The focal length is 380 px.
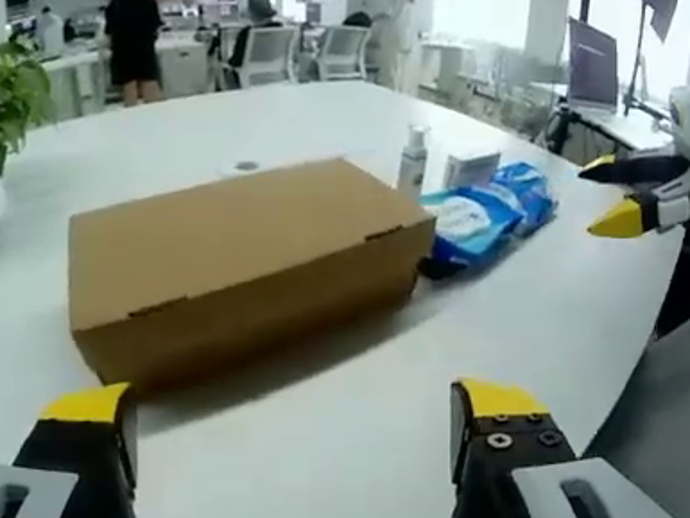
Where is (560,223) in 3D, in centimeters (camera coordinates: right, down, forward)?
(34.6, -4.8, 53.5)

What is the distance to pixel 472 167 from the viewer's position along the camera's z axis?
54.7cm

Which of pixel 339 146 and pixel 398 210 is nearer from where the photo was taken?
pixel 398 210

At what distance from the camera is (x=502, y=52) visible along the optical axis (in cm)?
403.2

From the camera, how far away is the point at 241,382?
0.28 meters

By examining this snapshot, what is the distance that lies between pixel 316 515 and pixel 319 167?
0.32 metres

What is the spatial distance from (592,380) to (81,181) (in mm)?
756

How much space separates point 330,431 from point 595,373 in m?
0.26

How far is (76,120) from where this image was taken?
2.615 feet

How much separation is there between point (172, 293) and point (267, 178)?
175 mm

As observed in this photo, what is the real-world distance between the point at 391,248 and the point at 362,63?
3.42 m

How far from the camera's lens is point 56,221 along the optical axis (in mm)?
417

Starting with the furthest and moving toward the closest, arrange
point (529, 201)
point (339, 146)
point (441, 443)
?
point (339, 146) > point (529, 201) > point (441, 443)

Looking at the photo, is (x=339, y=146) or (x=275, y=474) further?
(x=339, y=146)

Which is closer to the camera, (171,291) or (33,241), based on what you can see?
(171,291)

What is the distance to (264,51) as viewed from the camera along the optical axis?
95.32 inches

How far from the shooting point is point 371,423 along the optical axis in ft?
0.86

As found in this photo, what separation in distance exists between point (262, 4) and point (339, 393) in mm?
2760

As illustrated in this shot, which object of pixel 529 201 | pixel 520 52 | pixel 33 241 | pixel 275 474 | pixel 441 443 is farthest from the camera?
pixel 520 52

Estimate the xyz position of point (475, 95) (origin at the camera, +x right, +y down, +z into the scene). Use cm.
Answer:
(171.4, -199.8, 428.6)

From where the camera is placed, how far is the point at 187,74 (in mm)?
2644

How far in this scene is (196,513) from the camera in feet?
0.61

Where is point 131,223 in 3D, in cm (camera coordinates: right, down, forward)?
(-17.9, -2.8, 28.3)
